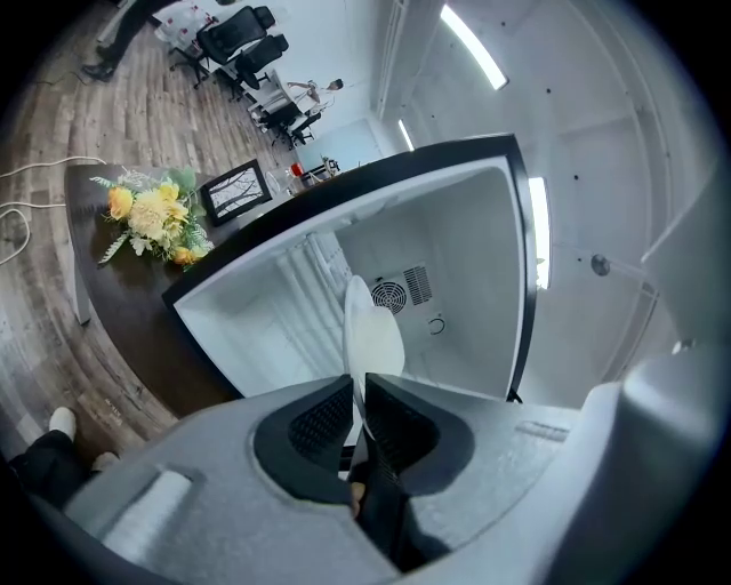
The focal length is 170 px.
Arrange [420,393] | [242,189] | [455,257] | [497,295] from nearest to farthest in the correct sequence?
[420,393], [497,295], [455,257], [242,189]

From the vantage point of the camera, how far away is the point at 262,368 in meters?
0.275

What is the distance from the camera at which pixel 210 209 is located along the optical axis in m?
0.306

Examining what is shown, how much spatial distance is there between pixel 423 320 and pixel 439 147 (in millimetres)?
360

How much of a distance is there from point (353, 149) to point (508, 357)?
15.029 feet

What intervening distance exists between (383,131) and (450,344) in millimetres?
4759

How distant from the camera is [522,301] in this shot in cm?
15.7

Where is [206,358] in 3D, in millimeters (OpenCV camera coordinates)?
(-232, 100, 196)

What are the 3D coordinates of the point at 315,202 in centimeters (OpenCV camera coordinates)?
(-3.7, -7.1, 12.6)

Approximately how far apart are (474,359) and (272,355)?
1.365ft

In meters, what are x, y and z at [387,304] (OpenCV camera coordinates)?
(0.056, 0.029, 0.376)

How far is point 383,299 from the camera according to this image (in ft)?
1.221

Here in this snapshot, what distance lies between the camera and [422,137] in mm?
3077

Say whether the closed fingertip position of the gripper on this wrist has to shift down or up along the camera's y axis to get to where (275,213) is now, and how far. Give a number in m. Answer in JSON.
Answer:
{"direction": "up", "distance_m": 0.119}

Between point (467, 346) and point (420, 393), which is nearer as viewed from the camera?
point (420, 393)

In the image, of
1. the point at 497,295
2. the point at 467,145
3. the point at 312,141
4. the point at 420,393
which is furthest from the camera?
the point at 312,141

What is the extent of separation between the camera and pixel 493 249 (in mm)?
171

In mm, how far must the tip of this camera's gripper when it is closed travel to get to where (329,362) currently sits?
385

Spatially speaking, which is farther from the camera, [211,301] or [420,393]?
[211,301]

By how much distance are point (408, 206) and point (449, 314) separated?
0.858 ft

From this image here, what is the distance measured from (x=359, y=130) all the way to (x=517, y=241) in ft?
15.618

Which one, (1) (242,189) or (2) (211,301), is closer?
(2) (211,301)

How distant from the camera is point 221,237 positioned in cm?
33.2

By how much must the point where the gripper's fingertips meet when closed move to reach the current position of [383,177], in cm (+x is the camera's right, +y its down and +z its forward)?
(0.8, -14.1, 0.9)

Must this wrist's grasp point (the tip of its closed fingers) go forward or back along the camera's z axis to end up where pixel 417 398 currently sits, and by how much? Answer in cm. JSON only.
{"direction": "back", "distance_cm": 3.8}

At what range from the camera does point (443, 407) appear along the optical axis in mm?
62

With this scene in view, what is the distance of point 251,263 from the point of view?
0.161m
